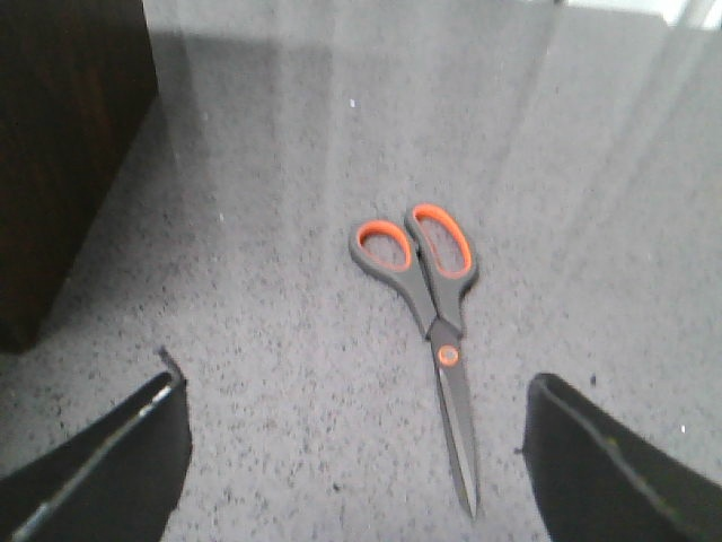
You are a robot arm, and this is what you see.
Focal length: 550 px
depth at the spot at pixel (x=587, y=288): 35.0 cm
distance camera to the scissors at (x=434, y=322): 31.4 cm
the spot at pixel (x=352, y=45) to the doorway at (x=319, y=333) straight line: doorway not found
